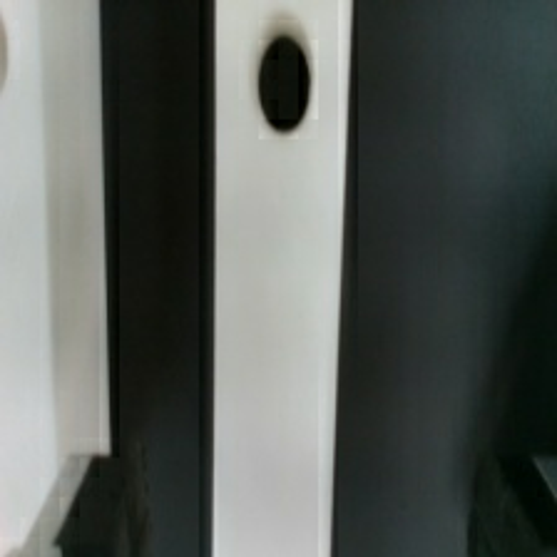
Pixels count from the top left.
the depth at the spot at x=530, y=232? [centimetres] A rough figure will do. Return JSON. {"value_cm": 12}
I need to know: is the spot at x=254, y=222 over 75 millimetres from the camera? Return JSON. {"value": true}
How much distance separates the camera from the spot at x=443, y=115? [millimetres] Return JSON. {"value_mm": 116}
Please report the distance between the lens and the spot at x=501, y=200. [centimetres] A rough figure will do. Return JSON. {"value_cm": 12}
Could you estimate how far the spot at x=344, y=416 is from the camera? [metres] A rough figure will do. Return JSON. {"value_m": 0.13}
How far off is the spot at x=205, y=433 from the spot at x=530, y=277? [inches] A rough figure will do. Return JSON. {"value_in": 4}
